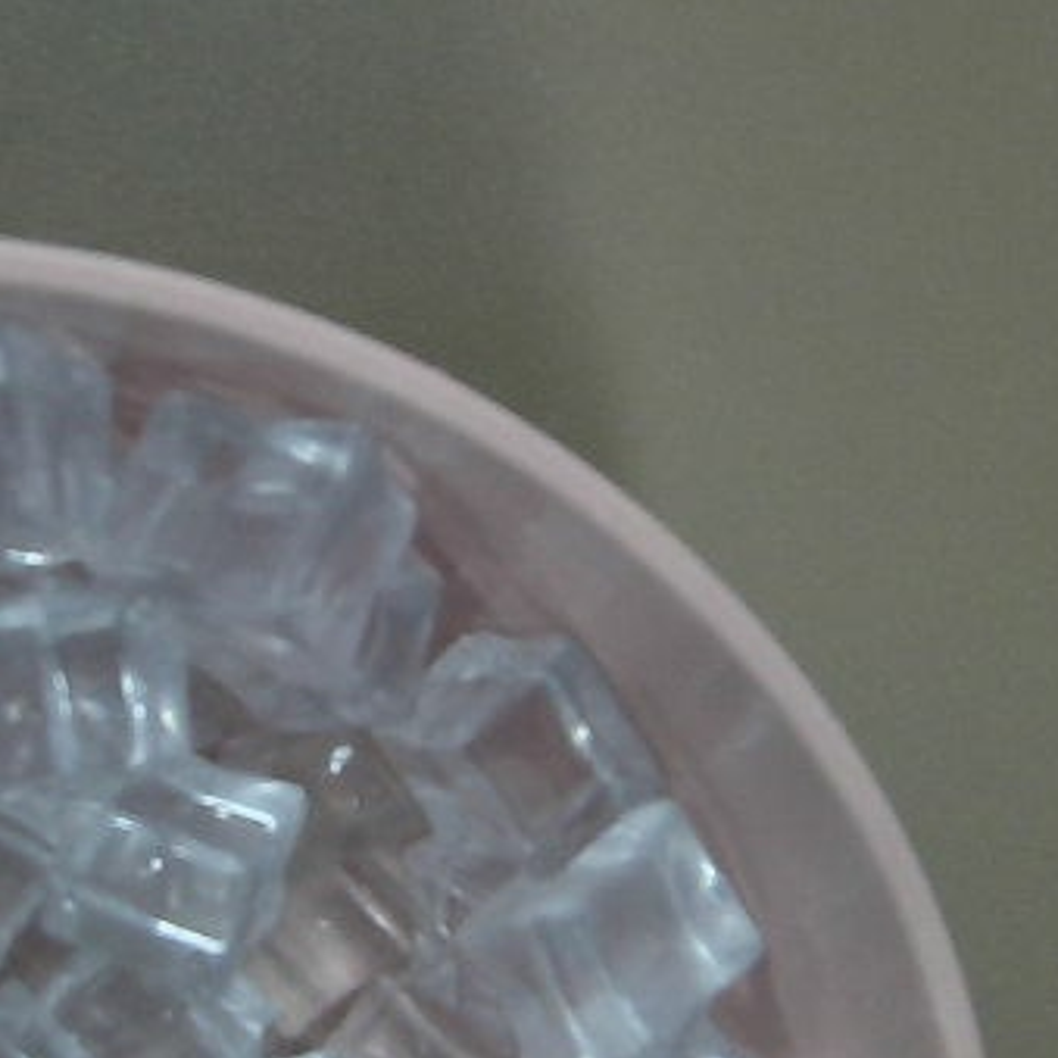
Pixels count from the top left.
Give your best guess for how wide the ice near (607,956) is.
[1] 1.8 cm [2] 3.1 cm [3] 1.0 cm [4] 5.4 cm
[2] 3.1 cm
